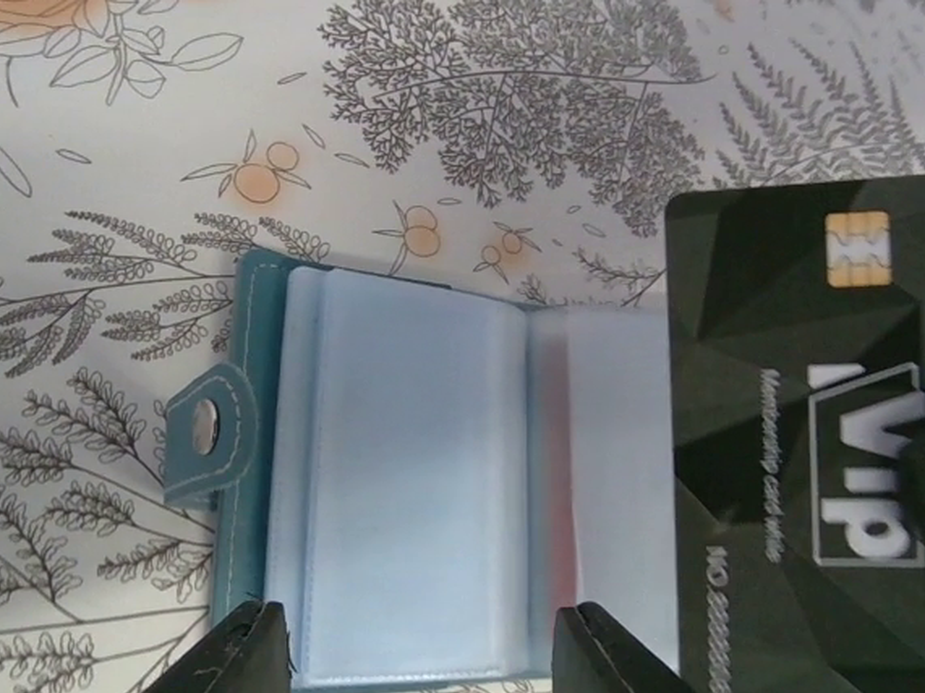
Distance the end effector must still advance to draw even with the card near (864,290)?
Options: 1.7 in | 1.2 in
1.2 in

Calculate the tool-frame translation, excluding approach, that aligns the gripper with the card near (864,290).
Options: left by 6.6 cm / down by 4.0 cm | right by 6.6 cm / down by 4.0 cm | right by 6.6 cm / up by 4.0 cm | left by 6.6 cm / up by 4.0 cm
right by 6.6 cm / up by 4.0 cm

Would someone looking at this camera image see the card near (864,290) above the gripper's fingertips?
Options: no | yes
yes

